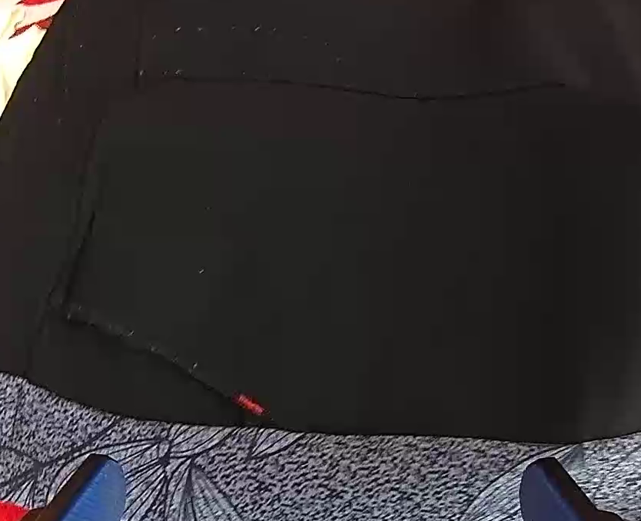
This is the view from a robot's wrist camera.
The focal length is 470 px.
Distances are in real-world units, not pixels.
Give me the direct distance from the spot at (187, 217) to the spot at (335, 147).
Answer:
About 62 millimeters
How far into the scene is the spot at (497, 227), counting from the camera?
Answer:
About 172 millimeters
Could you check if the spot at (171, 148) is closer to the camera than 300 millimeters? (Y/N)
Answer:
Y
